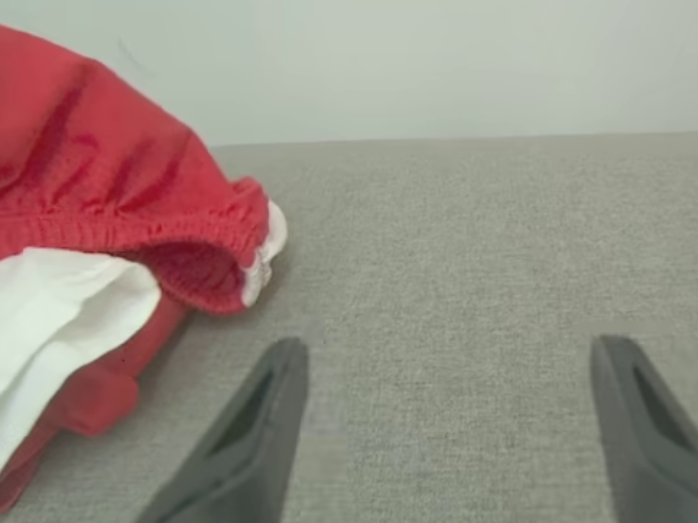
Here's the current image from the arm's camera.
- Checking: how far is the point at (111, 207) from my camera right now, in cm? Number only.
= 27.3
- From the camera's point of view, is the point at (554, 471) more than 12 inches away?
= No.
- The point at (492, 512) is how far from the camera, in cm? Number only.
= 19.6
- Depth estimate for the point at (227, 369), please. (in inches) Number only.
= 10.5
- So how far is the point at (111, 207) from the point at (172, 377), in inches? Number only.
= 2.6
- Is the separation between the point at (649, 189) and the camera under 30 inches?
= Yes.
